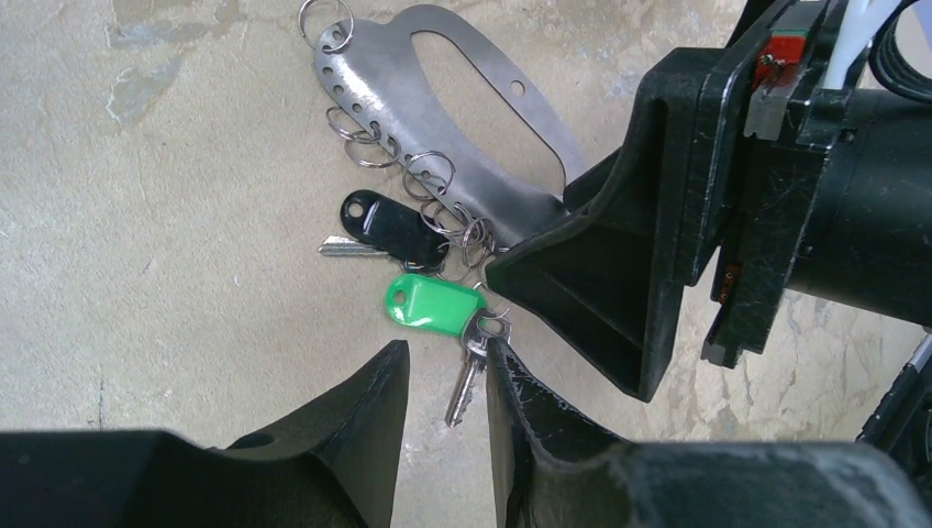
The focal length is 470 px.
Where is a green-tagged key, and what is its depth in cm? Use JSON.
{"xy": [432, 305], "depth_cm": 20.1}
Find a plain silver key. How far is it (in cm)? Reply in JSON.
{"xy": [457, 407], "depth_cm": 20.8}
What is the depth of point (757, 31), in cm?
10.0
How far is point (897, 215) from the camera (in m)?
0.105
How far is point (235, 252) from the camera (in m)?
0.178
